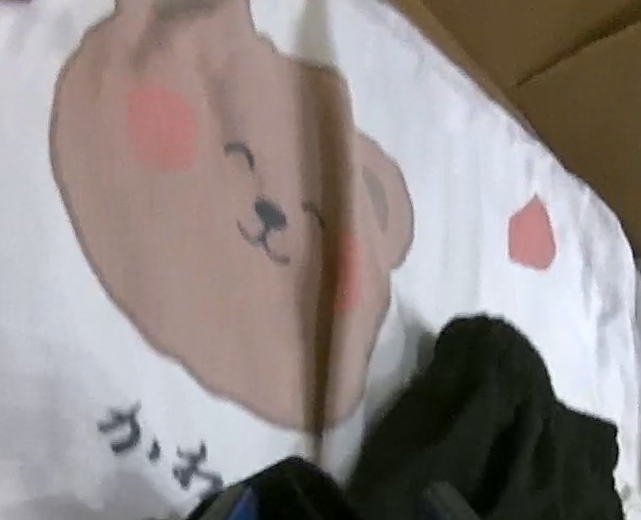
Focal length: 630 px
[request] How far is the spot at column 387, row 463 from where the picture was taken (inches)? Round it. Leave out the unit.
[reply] 9
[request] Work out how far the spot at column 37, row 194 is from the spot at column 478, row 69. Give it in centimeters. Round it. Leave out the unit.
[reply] 40
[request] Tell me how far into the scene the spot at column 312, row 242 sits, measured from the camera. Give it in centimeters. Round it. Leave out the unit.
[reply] 28
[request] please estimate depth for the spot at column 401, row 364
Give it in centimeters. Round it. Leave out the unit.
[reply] 29
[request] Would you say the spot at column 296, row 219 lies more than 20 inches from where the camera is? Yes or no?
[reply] no
